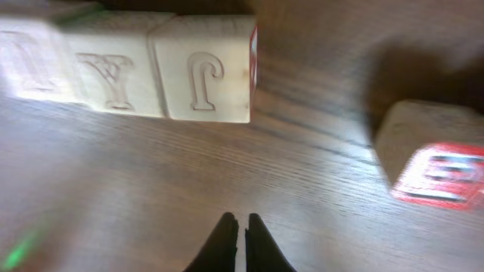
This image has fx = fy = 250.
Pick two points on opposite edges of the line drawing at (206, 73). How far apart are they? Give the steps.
Real size ~ 2.0 cm
Endpoints: (206, 52), (206, 110)
Size in the image = 110 - 52 = 58 px
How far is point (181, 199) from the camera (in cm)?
16.5
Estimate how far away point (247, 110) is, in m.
0.084
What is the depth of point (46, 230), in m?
0.217
